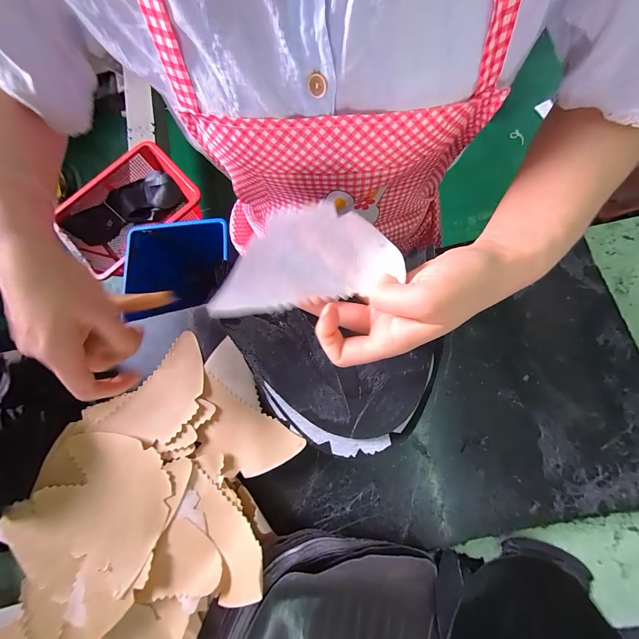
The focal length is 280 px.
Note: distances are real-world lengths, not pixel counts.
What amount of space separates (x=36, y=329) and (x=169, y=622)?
28.2 cm

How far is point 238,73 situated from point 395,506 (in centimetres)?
36.9

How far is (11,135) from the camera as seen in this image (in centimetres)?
22.3

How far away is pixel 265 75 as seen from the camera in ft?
0.529

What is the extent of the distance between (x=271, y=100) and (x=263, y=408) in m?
0.269

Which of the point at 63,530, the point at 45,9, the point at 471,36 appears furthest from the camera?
the point at 63,530

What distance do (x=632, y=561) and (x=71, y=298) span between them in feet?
1.839

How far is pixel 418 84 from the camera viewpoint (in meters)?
0.164

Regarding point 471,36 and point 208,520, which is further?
point 208,520

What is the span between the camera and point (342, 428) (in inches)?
9.61

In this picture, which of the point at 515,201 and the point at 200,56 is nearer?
the point at 200,56

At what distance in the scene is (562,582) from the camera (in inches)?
10.85

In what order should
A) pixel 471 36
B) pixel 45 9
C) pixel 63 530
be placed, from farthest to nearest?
pixel 63 530, pixel 45 9, pixel 471 36

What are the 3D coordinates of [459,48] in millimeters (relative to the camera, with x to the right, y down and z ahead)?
(75, -146, 152)

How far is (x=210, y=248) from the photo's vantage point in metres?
0.837

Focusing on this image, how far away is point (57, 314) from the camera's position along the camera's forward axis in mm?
207

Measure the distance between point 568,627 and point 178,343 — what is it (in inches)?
18.91

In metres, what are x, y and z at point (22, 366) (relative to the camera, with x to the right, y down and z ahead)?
(-0.303, 0.048, 0.288)

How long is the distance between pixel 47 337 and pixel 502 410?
1.334 ft

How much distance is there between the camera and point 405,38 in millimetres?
146

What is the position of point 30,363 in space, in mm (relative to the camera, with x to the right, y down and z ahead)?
(-303, 47, 296)

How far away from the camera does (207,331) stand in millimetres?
341
